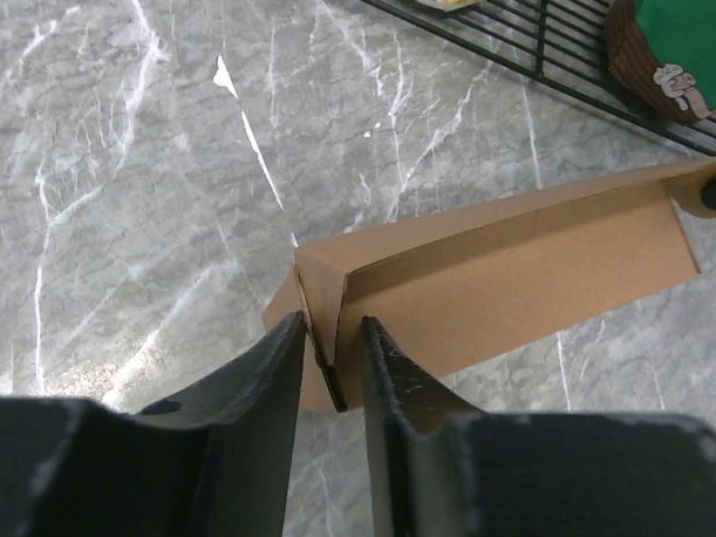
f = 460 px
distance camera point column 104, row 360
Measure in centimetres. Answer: 21.0
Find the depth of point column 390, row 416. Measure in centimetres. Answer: 7.2
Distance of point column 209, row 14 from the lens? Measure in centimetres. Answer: 27.1
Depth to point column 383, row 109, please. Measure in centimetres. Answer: 29.3
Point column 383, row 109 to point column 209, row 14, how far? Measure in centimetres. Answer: 11.9
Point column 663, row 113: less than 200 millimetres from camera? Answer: No
